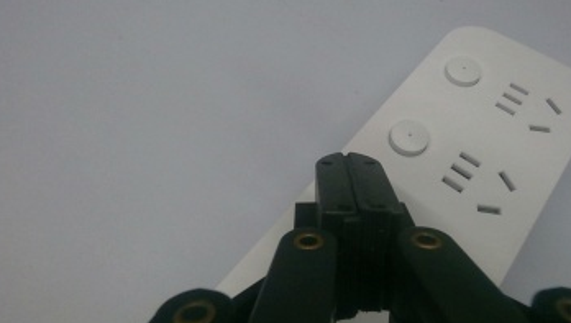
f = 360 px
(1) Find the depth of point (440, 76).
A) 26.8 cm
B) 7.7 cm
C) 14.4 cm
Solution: C) 14.4 cm
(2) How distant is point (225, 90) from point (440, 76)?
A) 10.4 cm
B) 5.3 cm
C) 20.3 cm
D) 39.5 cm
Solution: A) 10.4 cm
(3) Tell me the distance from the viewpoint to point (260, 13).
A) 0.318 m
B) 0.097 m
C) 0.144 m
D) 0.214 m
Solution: D) 0.214 m
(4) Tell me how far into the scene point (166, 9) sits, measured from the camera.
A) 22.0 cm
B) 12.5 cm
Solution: A) 22.0 cm
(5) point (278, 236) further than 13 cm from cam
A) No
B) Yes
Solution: A) No
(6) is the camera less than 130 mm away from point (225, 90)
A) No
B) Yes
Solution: A) No
